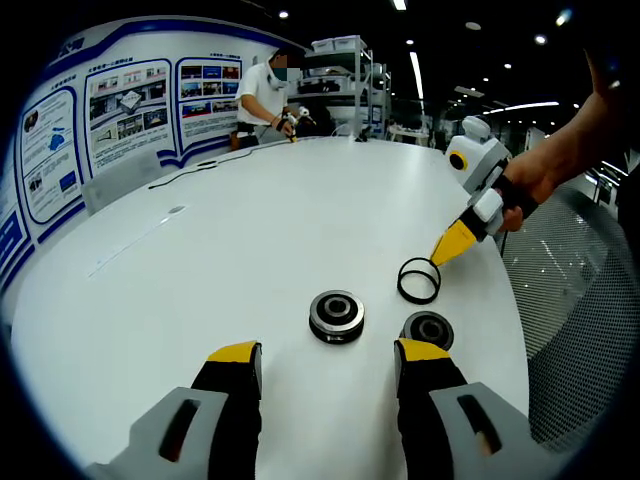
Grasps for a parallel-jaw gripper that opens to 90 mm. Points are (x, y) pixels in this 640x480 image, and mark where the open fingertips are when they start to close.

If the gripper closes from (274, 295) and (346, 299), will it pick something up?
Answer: No

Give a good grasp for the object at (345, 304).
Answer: [[296, 317], [375, 321]]

